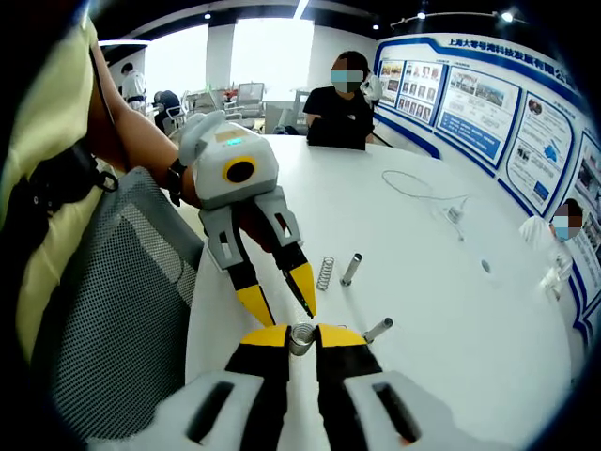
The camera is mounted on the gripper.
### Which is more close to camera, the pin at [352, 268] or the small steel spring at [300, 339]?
small steel spring

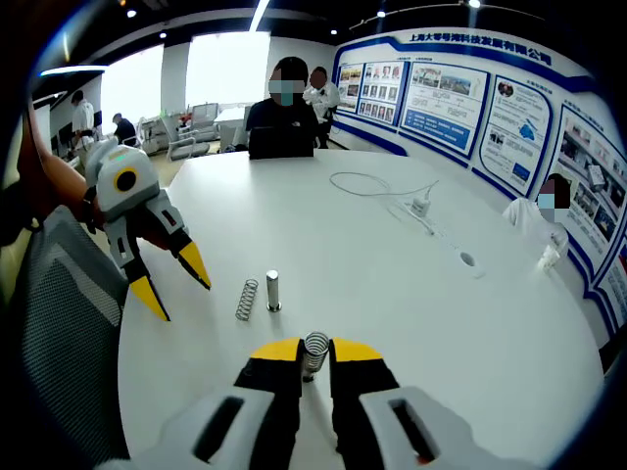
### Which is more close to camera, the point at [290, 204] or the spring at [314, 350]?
spring at [314, 350]

